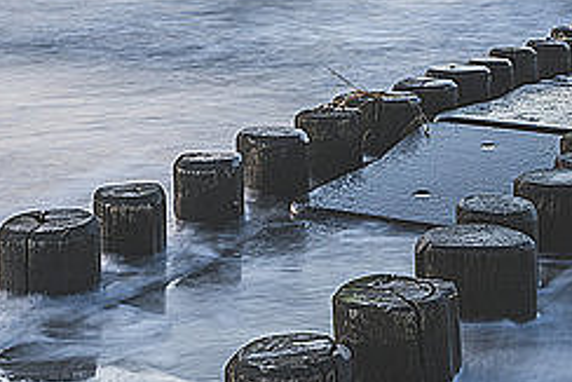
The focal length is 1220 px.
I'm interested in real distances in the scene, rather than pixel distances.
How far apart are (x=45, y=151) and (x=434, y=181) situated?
2.96m

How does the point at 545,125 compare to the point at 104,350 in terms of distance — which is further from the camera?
the point at 545,125

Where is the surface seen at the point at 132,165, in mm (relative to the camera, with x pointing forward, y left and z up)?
(7142, 881, 153)

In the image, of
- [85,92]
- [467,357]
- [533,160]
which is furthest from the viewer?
[85,92]

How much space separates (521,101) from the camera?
730 cm

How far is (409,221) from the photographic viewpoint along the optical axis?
5.05m

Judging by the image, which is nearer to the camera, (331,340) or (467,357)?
(331,340)

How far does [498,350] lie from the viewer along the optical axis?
3.78 m

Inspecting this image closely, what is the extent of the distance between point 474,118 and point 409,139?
0.63 m

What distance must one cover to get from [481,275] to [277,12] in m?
13.0

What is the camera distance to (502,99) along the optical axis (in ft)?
24.2

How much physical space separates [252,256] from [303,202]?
66 centimetres

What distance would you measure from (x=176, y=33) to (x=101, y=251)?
385 inches

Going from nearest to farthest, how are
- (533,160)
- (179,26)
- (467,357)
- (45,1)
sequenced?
1. (467,357)
2. (533,160)
3. (179,26)
4. (45,1)

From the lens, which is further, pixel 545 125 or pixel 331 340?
pixel 545 125

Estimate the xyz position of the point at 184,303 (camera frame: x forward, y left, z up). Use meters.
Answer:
(4.27, 0.35, -0.38)

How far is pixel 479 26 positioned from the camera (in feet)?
49.1

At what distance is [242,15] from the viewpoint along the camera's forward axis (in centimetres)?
1627

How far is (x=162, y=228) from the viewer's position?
185 inches

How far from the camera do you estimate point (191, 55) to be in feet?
40.1

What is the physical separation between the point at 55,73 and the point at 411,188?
621 centimetres

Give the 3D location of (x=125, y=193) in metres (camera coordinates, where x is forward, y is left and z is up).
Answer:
(4.64, 0.60, -0.01)

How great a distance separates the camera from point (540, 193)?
15.0 ft
